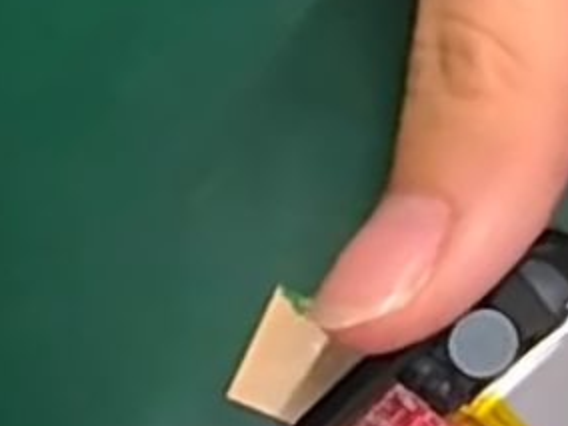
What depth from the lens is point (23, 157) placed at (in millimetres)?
174

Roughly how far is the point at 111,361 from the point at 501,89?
0.202 feet

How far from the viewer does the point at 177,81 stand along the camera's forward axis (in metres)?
0.18

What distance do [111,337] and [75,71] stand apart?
0.123 feet

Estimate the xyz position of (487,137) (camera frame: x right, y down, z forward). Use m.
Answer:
(0.020, -0.007, 0.127)

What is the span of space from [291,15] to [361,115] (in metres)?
0.02

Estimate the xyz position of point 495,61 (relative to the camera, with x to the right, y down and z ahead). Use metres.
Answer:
(0.021, -0.015, 0.128)

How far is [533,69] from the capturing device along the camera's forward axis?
0.13 meters

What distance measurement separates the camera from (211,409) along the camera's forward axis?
0.516 ft

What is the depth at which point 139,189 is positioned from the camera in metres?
0.17

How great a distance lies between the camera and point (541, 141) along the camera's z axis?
4.99 inches

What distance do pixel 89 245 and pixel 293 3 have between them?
0.139 ft

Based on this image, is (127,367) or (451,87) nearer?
(451,87)

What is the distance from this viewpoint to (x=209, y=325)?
0.16m

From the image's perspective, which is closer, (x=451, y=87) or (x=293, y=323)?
(x=451, y=87)

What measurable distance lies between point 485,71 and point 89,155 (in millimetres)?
64

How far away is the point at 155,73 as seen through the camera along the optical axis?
0.18 m

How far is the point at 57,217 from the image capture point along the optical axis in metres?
0.17

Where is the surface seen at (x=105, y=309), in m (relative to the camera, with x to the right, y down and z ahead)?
(-0.022, 0.012, 0.165)

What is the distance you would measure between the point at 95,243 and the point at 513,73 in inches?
2.51
